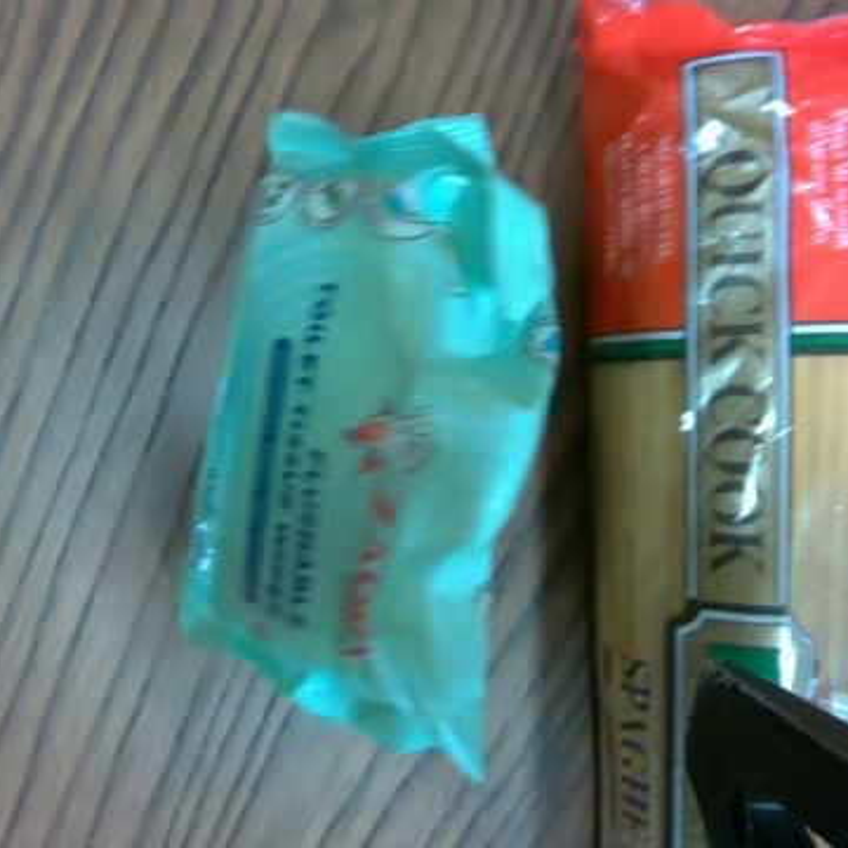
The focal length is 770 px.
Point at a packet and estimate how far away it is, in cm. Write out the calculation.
Position in the image: (396, 338)
Edges: (325, 718), (432, 122)
Size in pixels = sqrt((432 - 325)^2 + (718 - 122)^2) = 606 px
Real size ≈ 10.5 cm
Depth = focal length * real size / size in pixels = 770 * 10.5 / 606 = 13.3 cm
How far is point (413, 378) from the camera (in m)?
0.124
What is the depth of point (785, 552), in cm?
14.2
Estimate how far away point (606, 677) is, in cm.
16.4
